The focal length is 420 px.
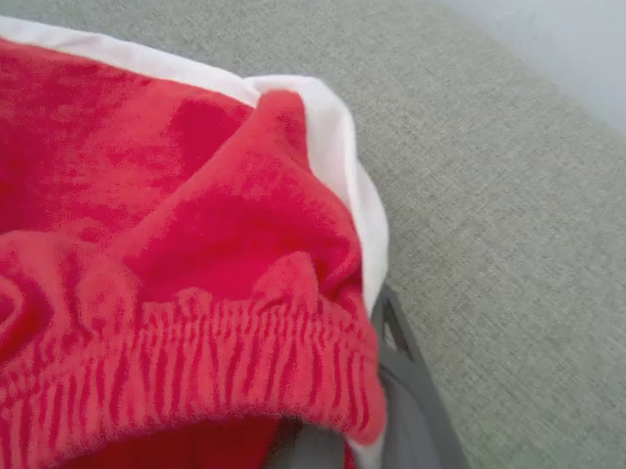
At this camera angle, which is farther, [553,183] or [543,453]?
[553,183]

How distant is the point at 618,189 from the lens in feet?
0.650

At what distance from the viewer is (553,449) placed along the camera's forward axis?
0.449 feet

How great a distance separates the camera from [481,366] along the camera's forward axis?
149 mm

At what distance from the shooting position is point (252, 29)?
227 mm

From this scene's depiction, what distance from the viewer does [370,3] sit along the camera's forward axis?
0.250m

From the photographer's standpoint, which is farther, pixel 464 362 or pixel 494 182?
pixel 494 182

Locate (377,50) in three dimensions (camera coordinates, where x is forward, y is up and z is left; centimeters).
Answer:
(23.0, 10.0, -3.5)

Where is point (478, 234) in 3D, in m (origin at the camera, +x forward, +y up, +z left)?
(0.177, 0.000, -0.072)

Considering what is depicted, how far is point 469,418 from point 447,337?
2.9 centimetres

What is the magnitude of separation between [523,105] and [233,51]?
15.4 centimetres

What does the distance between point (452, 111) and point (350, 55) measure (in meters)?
0.062

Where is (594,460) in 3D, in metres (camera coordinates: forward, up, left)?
(0.136, -0.080, -0.099)

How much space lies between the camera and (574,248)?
0.584 ft

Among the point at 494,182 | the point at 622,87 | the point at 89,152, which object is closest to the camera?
the point at 89,152

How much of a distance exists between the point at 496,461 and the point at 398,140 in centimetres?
14.0

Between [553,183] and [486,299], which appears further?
[553,183]

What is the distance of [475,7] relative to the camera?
1.052 feet

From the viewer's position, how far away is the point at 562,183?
196mm

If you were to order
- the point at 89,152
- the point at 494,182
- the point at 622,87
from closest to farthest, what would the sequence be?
1. the point at 89,152
2. the point at 494,182
3. the point at 622,87

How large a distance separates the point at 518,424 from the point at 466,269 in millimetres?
61

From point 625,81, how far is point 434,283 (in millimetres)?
226

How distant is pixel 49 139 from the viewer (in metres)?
0.164
